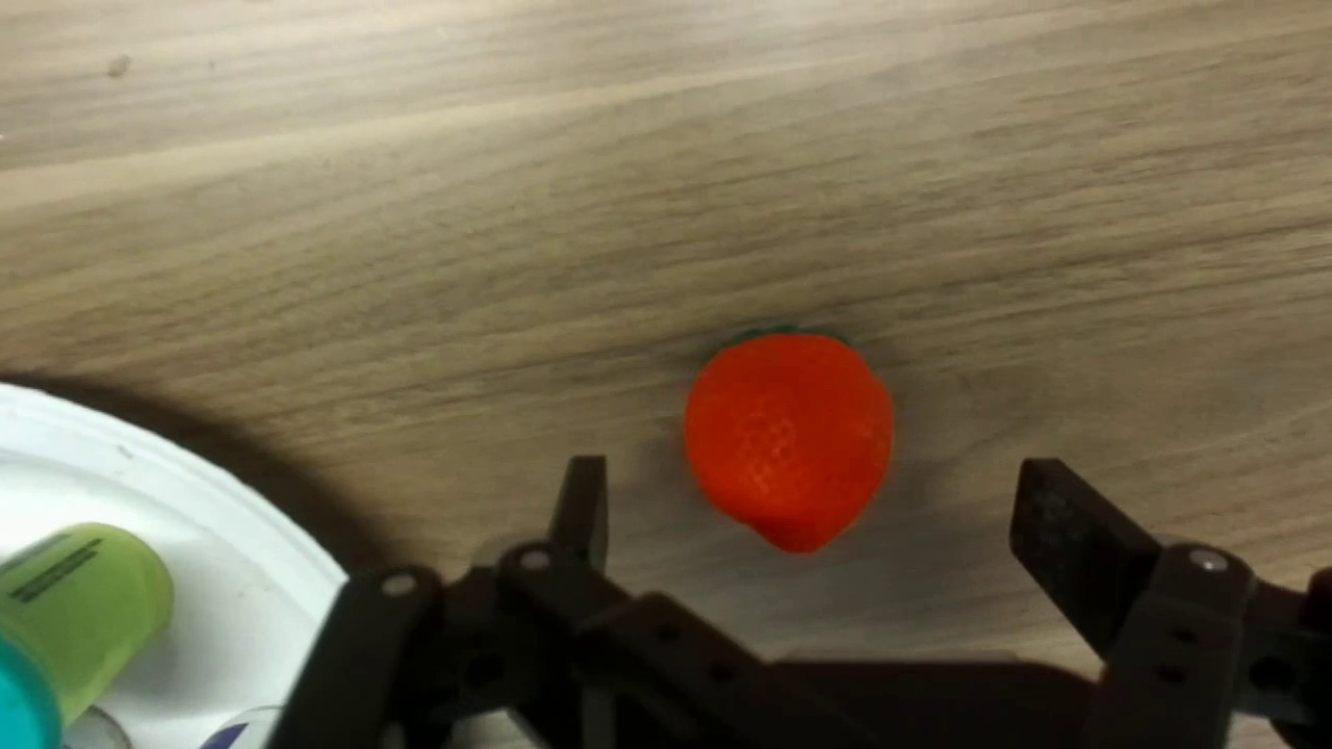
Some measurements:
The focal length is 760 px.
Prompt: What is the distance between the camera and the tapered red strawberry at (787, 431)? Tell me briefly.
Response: 6.0 inches or so.

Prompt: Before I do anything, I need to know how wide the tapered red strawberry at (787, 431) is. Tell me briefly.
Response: The tapered red strawberry at (787, 431): about 1.7 inches.

